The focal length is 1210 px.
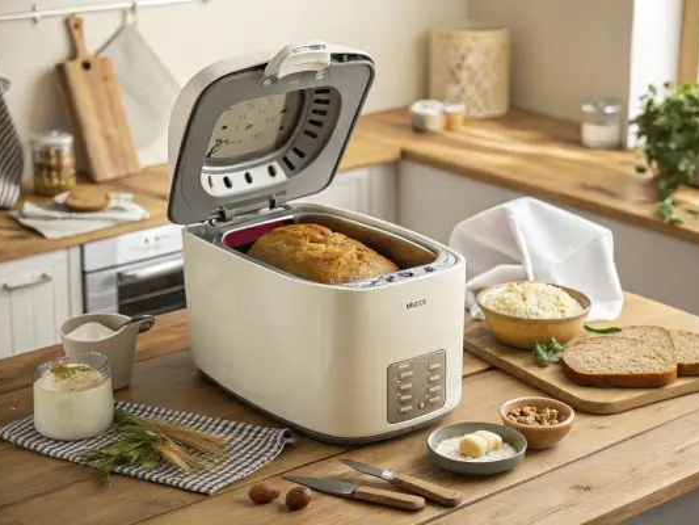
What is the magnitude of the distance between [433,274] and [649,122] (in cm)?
176

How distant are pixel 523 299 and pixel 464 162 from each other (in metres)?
1.55

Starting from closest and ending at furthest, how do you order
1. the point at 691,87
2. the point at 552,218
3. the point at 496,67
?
the point at 552,218, the point at 691,87, the point at 496,67

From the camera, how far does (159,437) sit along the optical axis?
5.87ft

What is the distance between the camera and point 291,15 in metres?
4.03

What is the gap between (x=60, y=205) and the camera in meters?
3.32

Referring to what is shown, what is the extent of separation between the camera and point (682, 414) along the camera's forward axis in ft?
6.30

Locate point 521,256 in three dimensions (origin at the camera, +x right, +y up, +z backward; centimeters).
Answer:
(34, 1, -237)

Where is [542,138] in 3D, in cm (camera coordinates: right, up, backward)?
(63, 40, -395)

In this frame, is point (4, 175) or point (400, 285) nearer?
point (400, 285)

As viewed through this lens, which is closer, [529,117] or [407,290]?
[407,290]

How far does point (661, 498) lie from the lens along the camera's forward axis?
1.69 metres

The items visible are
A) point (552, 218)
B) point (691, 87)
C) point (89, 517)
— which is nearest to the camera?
point (89, 517)

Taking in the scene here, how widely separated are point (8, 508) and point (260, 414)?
435mm

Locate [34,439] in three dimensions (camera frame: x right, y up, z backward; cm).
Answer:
(-48, -27, -184)

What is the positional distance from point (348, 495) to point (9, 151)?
2.07m

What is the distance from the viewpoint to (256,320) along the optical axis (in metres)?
1.86

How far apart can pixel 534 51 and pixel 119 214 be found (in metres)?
1.71

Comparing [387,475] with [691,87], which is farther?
[691,87]

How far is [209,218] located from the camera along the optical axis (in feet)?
6.80

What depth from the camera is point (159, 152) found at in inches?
150

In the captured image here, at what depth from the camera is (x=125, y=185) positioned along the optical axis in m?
3.54

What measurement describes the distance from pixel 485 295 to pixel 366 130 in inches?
75.6
